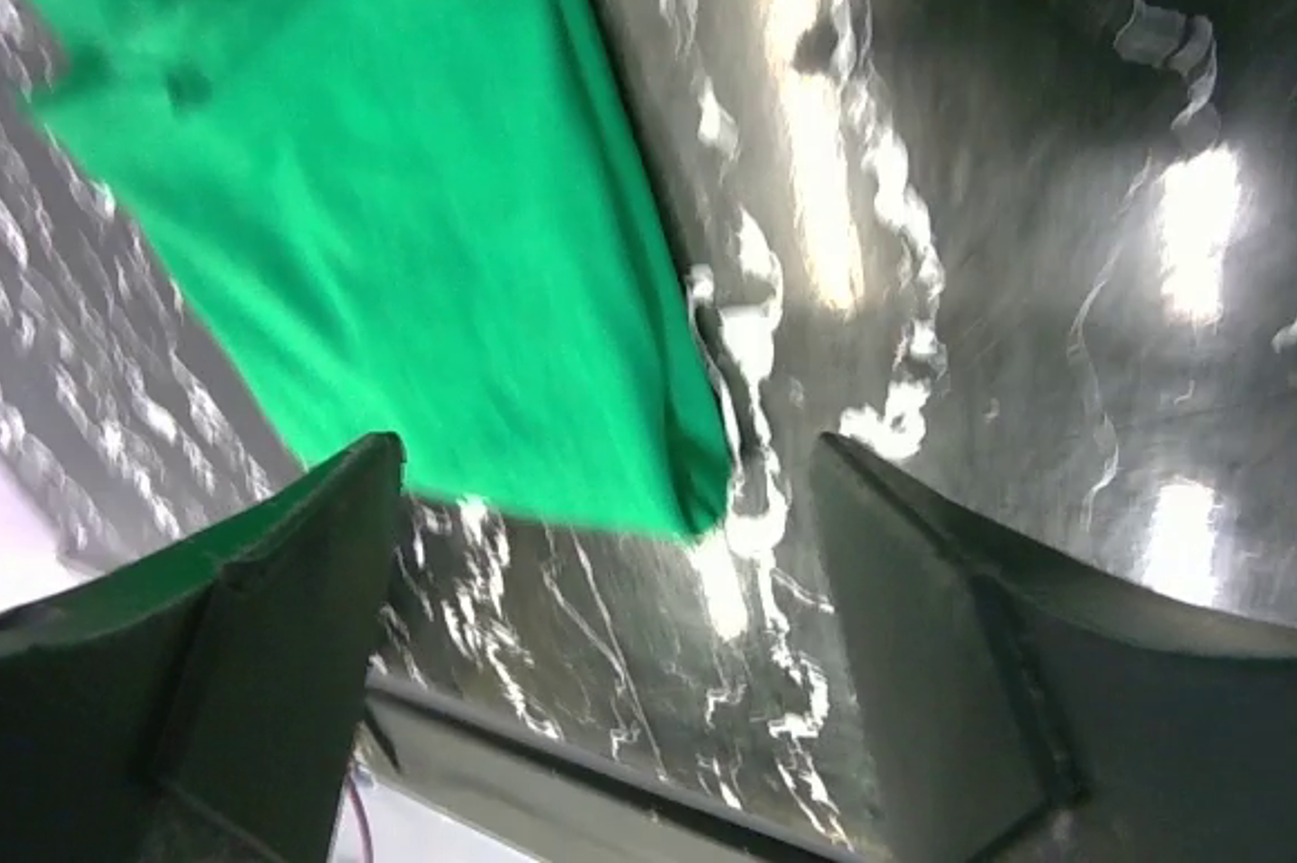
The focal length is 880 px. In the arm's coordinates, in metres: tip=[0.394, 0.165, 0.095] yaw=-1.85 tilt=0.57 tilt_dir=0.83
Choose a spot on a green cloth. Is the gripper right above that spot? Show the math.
Green cloth: at (341, 90)
Spot straight below the gripper: (785, 233)
Gap right in the picture ≈ -0.110 m
Gap up in the picture ≈ 0.025 m
Picture right, in the arm's axes = (cos(yaw), sin(yaw)) = (cos(-1.85), sin(-1.85)) = (-0.276, -0.961)
Picture up, in the arm's axes = (-sin(yaw), cos(yaw)) = (0.961, -0.276)
Move = gap right × picture right + gap up × picture up = -0.110 × (-0.276, -0.961) + 0.025 × (0.961, -0.276) = (0.054, 0.099) m
Target = tip + move = (0.394, 0.165) + (0.054, 0.099) = (0.448, 0.264) m
Distance to move = √(0.054² + 0.099²) = 0.113 m
Lined up (within 0.02 m)? 0.113 ≥ 0.02, so no
